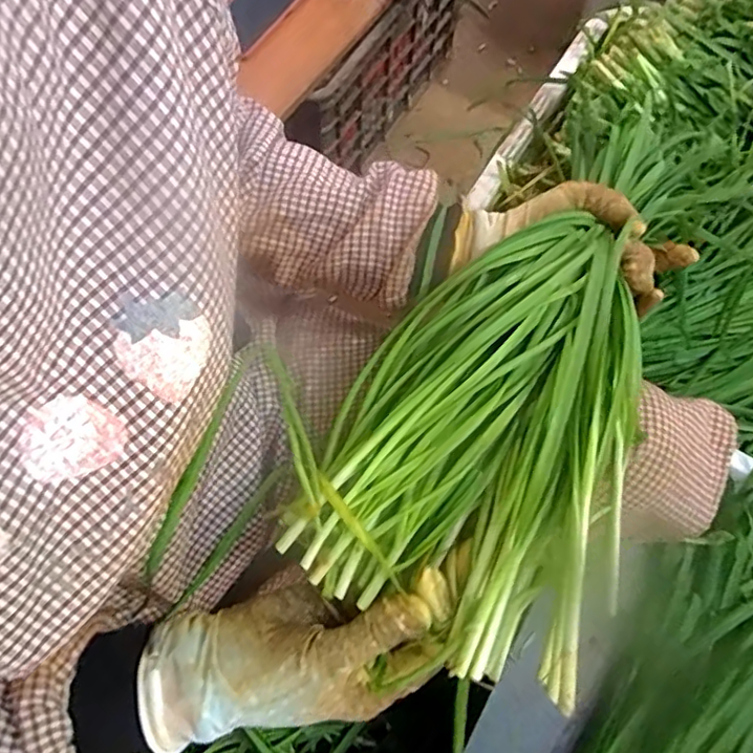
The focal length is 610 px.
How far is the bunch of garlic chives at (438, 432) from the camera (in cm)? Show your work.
Edges: (564, 213), (564, 713)
Real size ≈ 29.6 cm
Size in pixels = 713 - 213 = 500 px
Distance = focal length × real size / size in pixels = 610 × 29.6 / 500 = 36.1 cm
